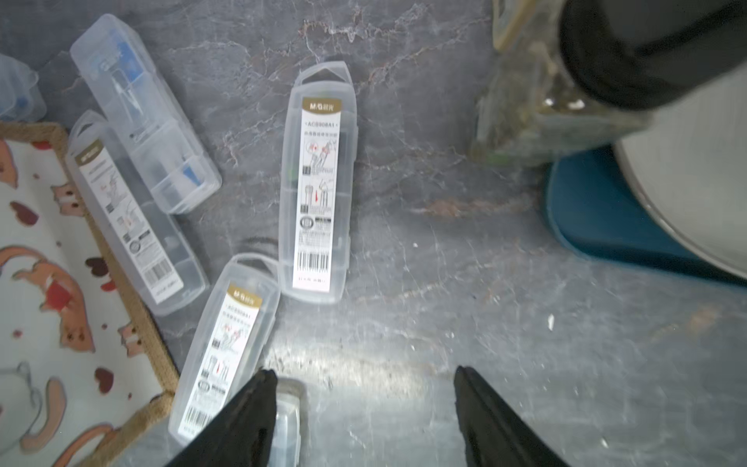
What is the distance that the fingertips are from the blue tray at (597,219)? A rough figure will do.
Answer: 16 centimeters
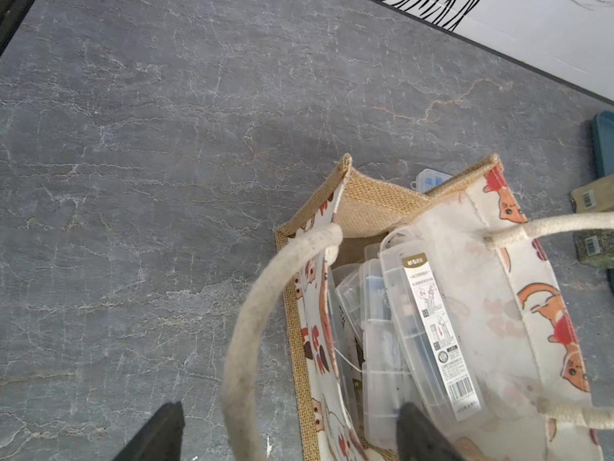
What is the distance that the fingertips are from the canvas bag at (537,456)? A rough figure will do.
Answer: 22 centimeters
